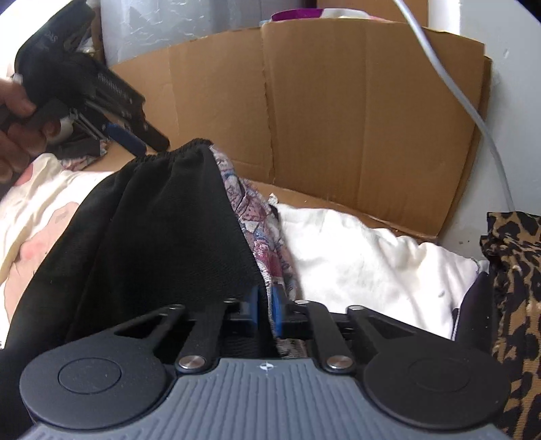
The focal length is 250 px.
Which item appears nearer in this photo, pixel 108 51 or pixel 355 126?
pixel 355 126

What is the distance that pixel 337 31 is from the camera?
0.17 meters

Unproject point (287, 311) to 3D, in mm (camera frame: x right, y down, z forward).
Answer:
(8, 33, 99)

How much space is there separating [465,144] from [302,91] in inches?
6.86

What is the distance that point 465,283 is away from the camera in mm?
169

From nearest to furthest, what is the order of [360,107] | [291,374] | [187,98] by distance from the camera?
1. [291,374]
2. [360,107]
3. [187,98]

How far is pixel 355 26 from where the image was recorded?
0.16 m

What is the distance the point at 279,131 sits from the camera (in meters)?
0.29

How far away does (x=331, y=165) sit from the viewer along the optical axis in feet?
0.91

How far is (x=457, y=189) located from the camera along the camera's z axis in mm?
198

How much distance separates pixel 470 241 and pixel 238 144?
0.33 meters

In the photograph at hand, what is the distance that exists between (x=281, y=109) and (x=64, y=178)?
44.6cm

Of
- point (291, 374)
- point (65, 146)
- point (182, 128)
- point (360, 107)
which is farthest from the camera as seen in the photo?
point (65, 146)

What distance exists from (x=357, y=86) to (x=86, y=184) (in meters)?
0.45

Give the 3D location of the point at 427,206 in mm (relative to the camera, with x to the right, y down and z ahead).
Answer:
(170, -24, 228)

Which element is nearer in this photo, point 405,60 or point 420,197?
point 405,60

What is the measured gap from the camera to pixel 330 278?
0.19 m

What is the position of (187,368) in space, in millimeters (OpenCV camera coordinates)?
(-19, 33, 52)

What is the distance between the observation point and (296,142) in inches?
11.24

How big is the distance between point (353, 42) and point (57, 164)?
0.63 metres

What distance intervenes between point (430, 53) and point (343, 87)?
0.324ft

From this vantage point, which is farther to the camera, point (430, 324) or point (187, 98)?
point (187, 98)

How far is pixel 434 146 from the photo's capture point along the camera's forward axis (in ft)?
0.62
